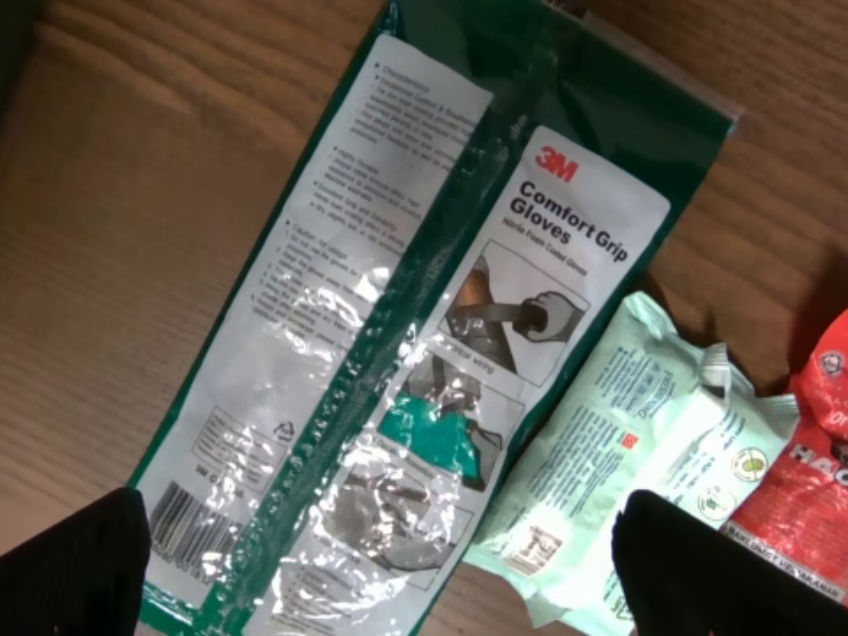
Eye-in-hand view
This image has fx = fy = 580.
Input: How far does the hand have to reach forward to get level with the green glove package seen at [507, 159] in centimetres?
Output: approximately 14.5 cm
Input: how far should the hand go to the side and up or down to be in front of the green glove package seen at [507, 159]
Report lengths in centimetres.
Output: right by 4.9 cm, up by 3.2 cm
